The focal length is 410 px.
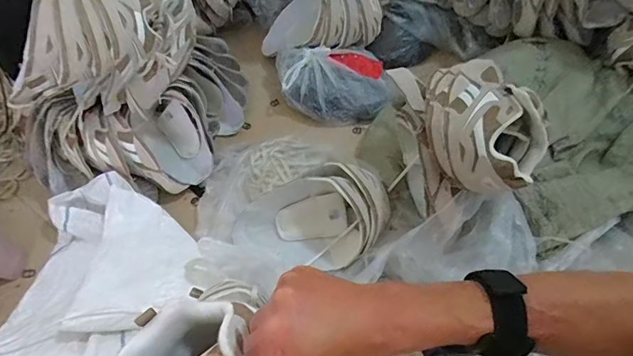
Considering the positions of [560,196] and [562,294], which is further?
[560,196]

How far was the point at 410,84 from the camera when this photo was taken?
673 millimetres

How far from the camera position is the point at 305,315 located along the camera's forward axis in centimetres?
26.2

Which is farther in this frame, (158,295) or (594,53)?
(594,53)

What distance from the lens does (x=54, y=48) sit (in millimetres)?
641

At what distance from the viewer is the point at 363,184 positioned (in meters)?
0.717

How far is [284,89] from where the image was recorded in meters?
0.935

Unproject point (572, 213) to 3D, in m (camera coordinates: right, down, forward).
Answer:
(0.435, 0.060, 0.691)

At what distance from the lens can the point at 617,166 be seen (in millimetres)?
740

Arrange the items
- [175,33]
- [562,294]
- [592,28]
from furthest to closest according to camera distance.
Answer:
[592,28], [175,33], [562,294]

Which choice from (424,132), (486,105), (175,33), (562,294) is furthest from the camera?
(175,33)

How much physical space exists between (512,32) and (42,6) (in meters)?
0.944

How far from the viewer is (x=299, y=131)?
96.8 centimetres

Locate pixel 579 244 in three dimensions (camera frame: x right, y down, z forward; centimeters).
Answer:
(42.3, 10.7, 65.7)

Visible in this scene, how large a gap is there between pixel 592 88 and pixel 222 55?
0.820 m

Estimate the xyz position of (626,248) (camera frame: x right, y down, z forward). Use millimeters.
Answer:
(484, 110, 637)

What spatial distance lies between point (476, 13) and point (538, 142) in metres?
0.497

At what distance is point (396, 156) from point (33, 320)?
717 millimetres

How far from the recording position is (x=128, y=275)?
0.722m

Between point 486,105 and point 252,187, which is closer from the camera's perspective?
point 486,105

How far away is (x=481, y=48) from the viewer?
1.035 metres

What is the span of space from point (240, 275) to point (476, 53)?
2.631 feet

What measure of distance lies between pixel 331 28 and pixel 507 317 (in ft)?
2.705
